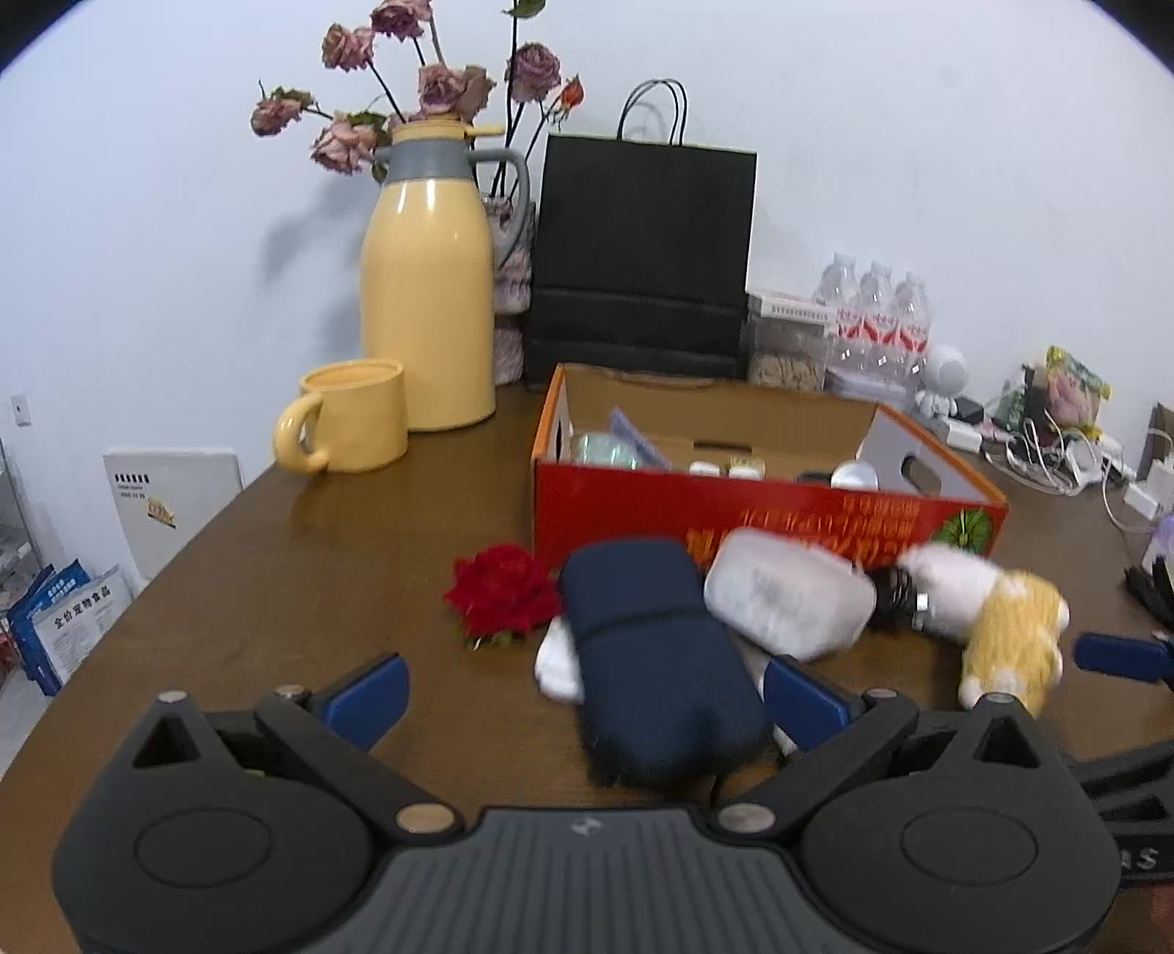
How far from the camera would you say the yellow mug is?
approx. 41.3 cm
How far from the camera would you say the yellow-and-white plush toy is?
approx. 21.9 cm
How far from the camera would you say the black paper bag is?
approx. 58.0 cm
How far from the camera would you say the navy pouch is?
approx. 21.9 cm
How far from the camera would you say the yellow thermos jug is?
approx. 45.6 cm
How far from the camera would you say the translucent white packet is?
approx. 22.3 cm
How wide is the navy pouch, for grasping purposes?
approx. 6.7 cm
